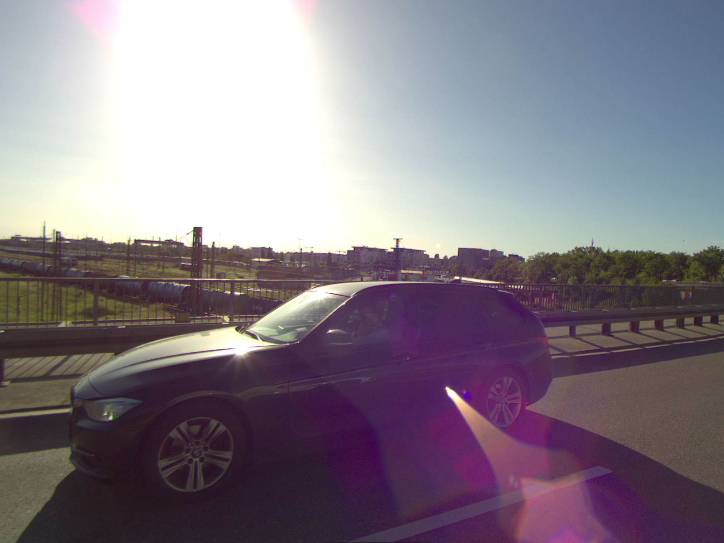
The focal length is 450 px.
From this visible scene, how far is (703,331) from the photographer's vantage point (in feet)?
40.0

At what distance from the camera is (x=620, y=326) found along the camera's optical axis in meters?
11.6

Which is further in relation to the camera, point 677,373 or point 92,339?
point 677,373

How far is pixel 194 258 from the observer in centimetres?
2554

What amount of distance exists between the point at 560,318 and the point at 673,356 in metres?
5.07

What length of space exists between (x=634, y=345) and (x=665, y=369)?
8.48 feet

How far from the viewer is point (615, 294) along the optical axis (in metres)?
16.3

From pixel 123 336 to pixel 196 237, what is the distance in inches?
822

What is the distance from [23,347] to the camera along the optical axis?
17.5ft

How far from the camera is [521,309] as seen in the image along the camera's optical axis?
15.1 ft

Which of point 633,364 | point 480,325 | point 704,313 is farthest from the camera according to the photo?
point 704,313

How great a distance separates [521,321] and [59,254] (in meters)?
65.8

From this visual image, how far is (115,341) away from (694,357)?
9.73m

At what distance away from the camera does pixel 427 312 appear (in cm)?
442

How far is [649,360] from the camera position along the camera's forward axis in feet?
25.9

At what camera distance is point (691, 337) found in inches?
430

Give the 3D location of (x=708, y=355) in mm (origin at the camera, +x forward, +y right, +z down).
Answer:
(8118, 6538, 1531)

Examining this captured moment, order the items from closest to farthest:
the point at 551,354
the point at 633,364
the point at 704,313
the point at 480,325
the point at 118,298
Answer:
1. the point at 480,325
2. the point at 551,354
3. the point at 633,364
4. the point at 704,313
5. the point at 118,298

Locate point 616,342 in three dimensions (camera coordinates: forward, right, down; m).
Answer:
(9.80, 5.75, 1.53)

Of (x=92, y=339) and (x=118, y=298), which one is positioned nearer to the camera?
(x=92, y=339)

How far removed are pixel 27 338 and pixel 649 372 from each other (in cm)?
860

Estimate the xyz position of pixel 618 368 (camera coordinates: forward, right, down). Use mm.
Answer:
(7025, 4152, 1505)

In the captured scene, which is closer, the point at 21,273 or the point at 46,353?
the point at 46,353
